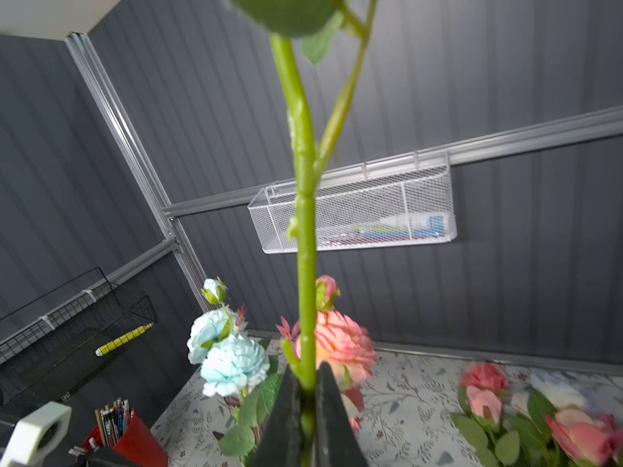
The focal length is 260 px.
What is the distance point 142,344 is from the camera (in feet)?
2.541

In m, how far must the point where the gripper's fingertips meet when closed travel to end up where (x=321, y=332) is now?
0.144

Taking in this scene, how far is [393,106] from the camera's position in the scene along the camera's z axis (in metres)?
0.479

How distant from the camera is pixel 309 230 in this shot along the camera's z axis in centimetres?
7.1

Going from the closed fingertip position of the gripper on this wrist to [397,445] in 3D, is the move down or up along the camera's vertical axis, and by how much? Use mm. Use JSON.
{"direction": "down", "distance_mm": 335}

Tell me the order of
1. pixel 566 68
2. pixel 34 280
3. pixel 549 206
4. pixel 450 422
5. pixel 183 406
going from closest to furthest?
1. pixel 566 68
2. pixel 549 206
3. pixel 450 422
4. pixel 34 280
5. pixel 183 406

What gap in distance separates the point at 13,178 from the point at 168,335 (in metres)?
0.540

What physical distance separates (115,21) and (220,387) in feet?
2.697

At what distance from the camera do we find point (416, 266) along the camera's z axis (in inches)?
24.03

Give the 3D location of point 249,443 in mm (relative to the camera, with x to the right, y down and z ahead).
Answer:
(-66, 211, 285)

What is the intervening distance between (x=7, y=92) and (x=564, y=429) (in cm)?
120.8

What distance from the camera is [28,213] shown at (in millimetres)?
580

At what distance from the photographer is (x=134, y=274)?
75.6 centimetres

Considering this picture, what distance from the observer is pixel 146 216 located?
31.90 inches

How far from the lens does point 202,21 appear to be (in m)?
0.543

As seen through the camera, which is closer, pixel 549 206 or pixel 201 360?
pixel 201 360

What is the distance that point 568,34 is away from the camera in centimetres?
35.9

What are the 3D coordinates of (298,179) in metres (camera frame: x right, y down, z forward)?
(-0.003, -0.014, 0.070)

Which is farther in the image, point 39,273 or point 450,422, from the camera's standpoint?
point 39,273

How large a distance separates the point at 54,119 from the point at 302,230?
34.70 inches

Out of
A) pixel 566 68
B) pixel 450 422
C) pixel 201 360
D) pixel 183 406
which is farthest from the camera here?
pixel 183 406

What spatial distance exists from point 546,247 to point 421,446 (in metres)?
0.420

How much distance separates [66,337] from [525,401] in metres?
0.959

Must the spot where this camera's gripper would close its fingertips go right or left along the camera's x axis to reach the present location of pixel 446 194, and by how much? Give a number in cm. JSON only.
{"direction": "right", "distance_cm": 21.4}

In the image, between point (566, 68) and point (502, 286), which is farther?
point (502, 286)

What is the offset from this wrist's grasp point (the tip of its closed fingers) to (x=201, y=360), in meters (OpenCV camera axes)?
(-0.143, 0.108, 0.252)

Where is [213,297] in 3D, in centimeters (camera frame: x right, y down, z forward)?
(-12.7, 7.7, 34.1)
